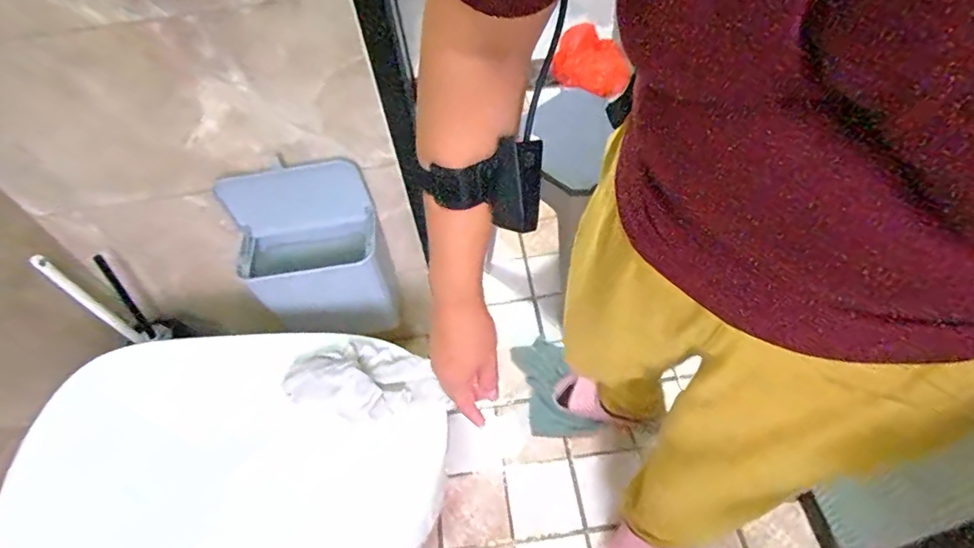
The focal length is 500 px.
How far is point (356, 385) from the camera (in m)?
0.770
